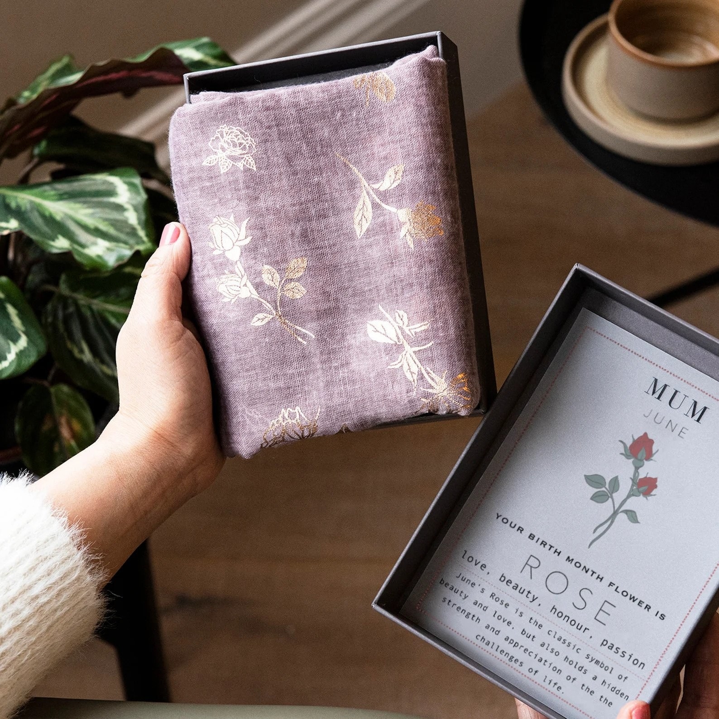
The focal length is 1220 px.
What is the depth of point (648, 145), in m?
0.73
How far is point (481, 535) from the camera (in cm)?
62.2
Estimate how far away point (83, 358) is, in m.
0.70
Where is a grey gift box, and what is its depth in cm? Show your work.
Position in the image: (461, 150)
Opposite edges: (317, 52), (495, 394)
Span in pixels = sqrt((495 - 317)**2 + (394 - 52)**2) = 386 px
Real span ~ 19.7 cm
Distance = focal length * real span / span in pixels = 1220 * 19.7 / 386 = 62.3 cm
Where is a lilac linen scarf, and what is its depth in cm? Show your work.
Position in the image: (328, 254)
Opposite edges: (316, 84), (336, 429)
Span in pixels = sqrt((336 - 316)**2 + (429 - 84)**2) = 346 px
Real span ~ 17.1 cm
Distance = focal length * real span / span in pixels = 1220 * 17.1 / 346 = 60.3 cm
